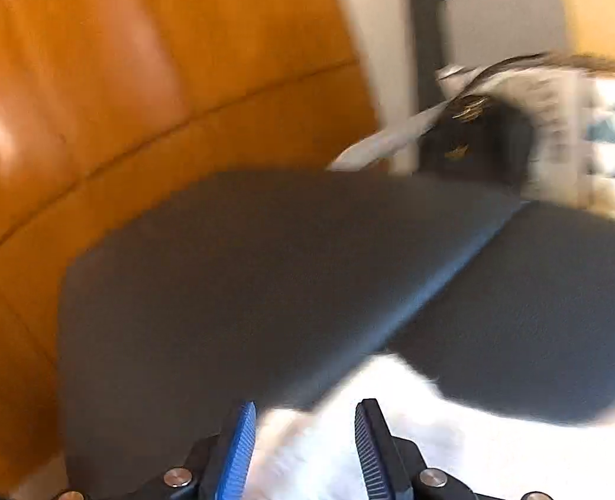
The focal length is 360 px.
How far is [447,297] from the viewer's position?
26.0cm

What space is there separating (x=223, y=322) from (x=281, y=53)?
109.8 cm

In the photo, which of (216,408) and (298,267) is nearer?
(216,408)

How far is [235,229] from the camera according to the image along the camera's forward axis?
0.51 m

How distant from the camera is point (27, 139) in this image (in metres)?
0.69

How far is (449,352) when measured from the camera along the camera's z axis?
0.21 m

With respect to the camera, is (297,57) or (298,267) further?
(297,57)

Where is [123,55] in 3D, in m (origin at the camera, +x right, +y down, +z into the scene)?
(-0.491, -0.555, 0.802)

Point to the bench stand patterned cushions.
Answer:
(608, 134)

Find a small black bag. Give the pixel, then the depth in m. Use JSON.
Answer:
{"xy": [478, 140], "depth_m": 0.672}

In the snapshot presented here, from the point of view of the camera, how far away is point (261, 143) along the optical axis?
1146 mm

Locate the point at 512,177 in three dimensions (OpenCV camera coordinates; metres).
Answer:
(0.380, -0.150, 0.597)

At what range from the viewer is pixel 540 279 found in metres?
0.24

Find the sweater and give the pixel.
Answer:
[573,474]

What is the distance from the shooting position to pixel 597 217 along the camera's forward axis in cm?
28.4

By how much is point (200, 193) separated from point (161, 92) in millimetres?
385

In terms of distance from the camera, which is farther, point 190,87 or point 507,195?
point 190,87

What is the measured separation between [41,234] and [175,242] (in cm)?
50.8

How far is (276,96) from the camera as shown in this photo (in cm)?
114.9

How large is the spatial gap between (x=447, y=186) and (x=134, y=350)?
1.331 ft
